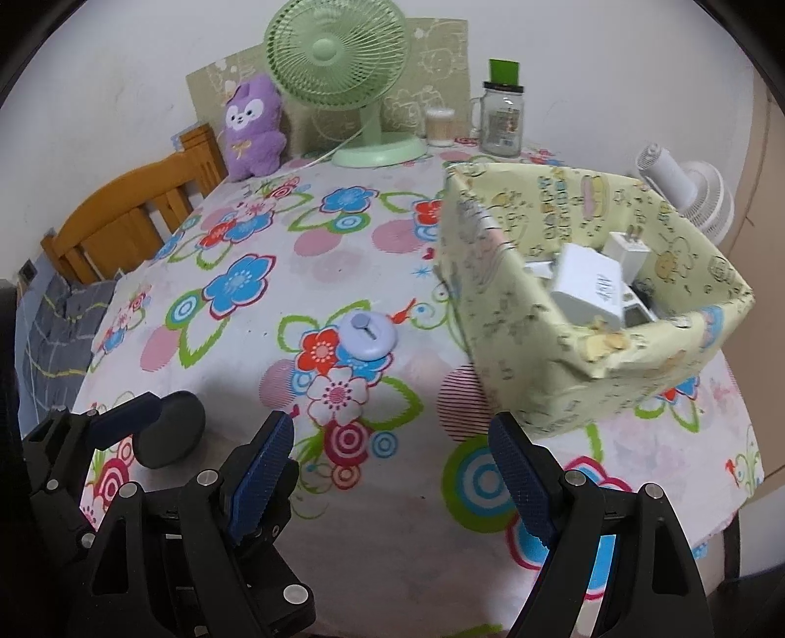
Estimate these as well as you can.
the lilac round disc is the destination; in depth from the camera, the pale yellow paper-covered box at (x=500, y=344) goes farther
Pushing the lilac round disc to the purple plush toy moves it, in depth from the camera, farther
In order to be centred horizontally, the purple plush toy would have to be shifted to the right.
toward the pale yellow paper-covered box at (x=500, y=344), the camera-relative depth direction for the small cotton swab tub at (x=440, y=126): closer
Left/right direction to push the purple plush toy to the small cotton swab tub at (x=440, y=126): right.
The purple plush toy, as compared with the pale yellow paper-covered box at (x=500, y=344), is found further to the left in the image.
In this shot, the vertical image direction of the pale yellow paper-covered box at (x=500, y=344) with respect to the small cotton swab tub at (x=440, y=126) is down.
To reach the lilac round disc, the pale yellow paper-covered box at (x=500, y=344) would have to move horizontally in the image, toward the left.
